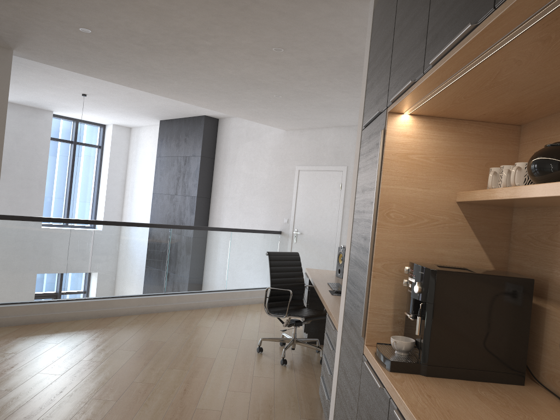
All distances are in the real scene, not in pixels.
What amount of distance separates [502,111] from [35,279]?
15.7ft

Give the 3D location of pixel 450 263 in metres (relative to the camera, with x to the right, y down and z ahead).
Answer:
(0.75, 0.23, 2.12)

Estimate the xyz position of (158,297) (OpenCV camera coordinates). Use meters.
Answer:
(-1.51, 1.08, 6.03)

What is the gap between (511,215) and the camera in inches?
83.8

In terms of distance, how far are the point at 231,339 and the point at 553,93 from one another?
13.8 feet

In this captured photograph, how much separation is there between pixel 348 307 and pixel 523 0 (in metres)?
1.90

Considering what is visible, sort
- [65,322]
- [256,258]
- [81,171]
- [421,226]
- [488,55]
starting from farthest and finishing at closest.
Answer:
1. [81,171]
2. [256,258]
3. [65,322]
4. [421,226]
5. [488,55]

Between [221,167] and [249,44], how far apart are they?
5.03 metres

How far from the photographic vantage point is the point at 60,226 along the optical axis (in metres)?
5.22

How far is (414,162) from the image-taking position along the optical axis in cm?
212

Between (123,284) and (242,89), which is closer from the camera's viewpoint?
(242,89)

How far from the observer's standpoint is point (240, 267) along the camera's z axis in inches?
280

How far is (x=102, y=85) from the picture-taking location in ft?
23.5

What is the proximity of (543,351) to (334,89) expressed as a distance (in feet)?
12.0

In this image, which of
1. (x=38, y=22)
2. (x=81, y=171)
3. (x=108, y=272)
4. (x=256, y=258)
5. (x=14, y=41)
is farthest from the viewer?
(x=81, y=171)

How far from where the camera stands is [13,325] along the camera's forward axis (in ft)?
15.9

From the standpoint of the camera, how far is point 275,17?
327 cm

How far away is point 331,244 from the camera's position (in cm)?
692

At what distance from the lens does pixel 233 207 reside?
27.8ft

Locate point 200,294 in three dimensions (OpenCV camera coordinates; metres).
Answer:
(-1.06, 1.13, 6.50)

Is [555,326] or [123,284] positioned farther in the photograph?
[123,284]

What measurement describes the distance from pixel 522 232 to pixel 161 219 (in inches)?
322
